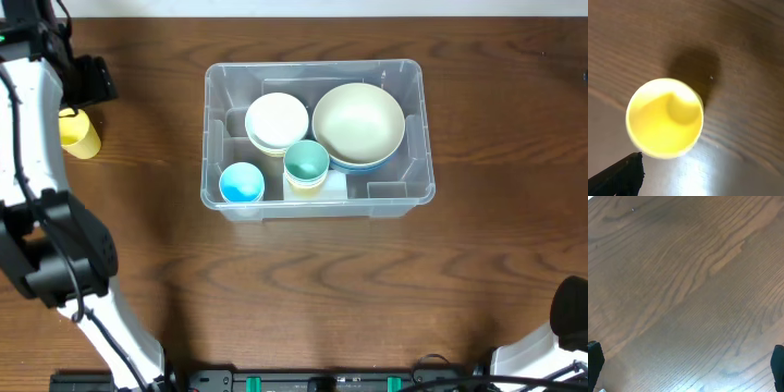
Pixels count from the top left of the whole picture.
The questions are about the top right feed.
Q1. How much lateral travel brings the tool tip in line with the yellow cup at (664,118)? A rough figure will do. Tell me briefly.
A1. 7 cm to the left.

